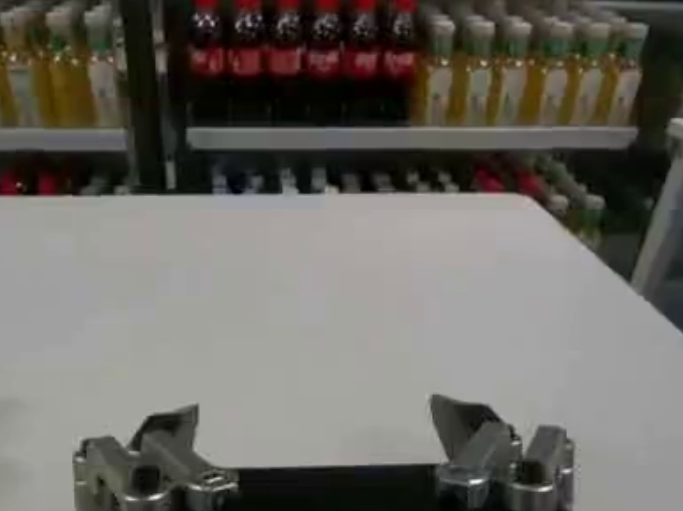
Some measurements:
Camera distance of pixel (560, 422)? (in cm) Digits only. 35.4
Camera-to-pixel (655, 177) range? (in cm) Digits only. 117.2
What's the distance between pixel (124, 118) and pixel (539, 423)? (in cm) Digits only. 95.9
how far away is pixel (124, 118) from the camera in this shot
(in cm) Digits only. 107.4
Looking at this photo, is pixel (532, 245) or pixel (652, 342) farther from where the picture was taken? pixel (532, 245)
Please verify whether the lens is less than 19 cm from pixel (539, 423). No.
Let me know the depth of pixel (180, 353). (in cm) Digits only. 38.9
